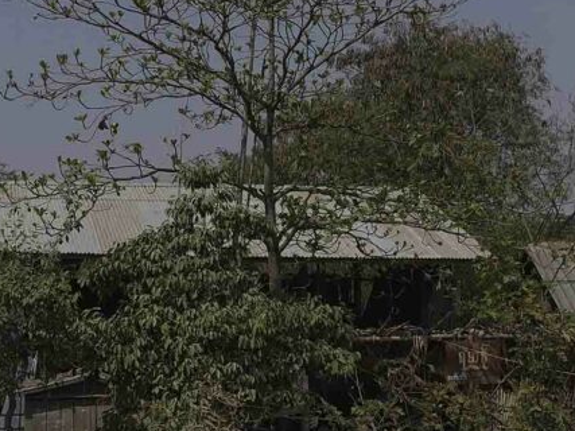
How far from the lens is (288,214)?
1658cm

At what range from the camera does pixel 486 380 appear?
15.5 metres

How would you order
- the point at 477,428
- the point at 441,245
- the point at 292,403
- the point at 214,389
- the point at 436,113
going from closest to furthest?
the point at 477,428, the point at 214,389, the point at 292,403, the point at 441,245, the point at 436,113

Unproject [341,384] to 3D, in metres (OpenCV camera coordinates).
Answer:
(0.77, 2.42, 18.84)

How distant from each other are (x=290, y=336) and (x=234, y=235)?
1.40 meters

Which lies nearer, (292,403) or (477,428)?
(477,428)

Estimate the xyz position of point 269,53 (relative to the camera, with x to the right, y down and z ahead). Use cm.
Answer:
(-22, -203, 1658)

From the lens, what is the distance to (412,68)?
31.5 m

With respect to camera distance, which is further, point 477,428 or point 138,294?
point 138,294

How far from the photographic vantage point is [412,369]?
1280 centimetres

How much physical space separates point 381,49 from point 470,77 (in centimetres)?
248

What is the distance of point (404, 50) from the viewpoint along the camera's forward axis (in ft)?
104

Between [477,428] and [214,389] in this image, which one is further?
[214,389]

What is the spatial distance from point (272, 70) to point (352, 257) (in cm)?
306

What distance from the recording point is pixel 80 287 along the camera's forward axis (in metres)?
18.3

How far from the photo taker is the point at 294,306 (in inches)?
598

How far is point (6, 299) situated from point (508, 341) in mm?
6756

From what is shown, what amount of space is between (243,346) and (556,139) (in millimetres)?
23226

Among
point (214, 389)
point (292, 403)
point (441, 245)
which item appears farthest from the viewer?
point (441, 245)

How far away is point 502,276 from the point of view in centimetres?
1195

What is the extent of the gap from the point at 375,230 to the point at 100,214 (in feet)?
16.3

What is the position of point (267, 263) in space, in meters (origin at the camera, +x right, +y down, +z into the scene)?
(-0.28, 0.67, 18.42)

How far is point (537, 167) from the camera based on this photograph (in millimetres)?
34772
